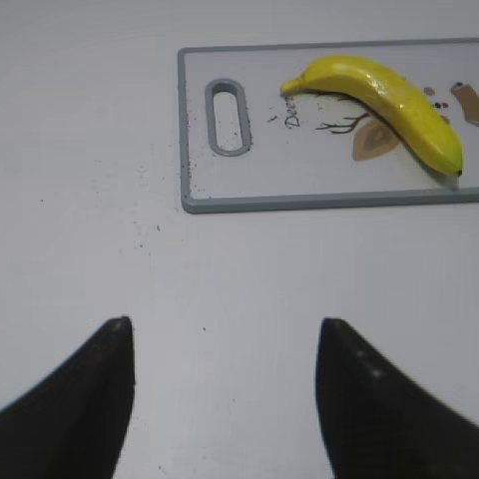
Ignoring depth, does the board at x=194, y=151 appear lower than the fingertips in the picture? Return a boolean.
false
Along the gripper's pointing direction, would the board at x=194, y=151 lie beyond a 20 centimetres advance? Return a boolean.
true
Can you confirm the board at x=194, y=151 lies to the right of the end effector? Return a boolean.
false
